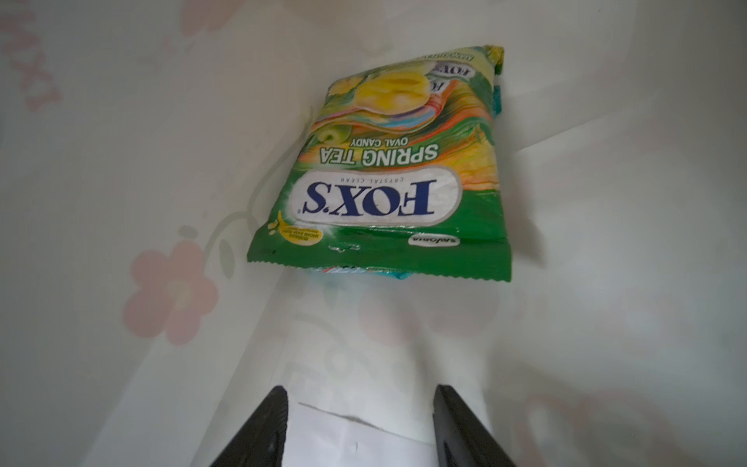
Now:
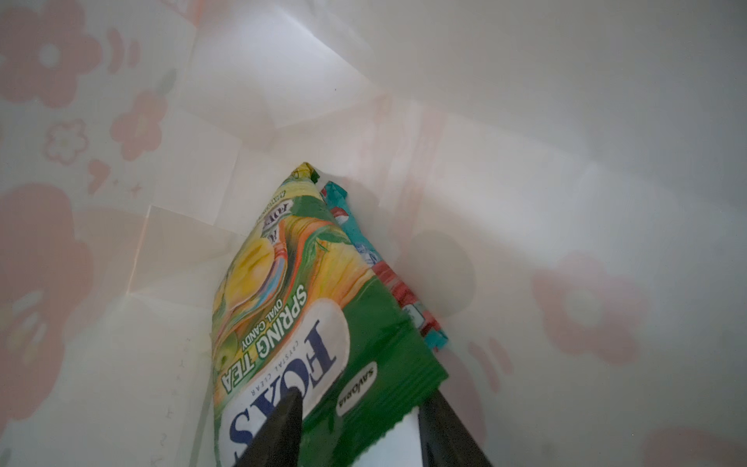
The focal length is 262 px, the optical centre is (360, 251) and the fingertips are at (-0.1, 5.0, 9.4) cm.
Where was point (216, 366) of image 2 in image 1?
[319, 136]
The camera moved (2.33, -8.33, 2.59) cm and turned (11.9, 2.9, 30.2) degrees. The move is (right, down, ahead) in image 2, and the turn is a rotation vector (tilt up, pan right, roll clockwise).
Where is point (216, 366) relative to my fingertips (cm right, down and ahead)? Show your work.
Same point in image 1: (319, 136)
Lens distortion: small, but non-square pixels can throw off triangulation
Depth ≈ 15.9 cm
Right of the camera ≈ -8.7 cm
Down from the camera ≈ 6.5 cm
Offset = (right, down, depth) − fingertips = (-8.7, 6.5, 15.9) − (-0.1, 5.0, 9.4) = (-8.6, 1.5, 6.5) cm
Between the fingers? no
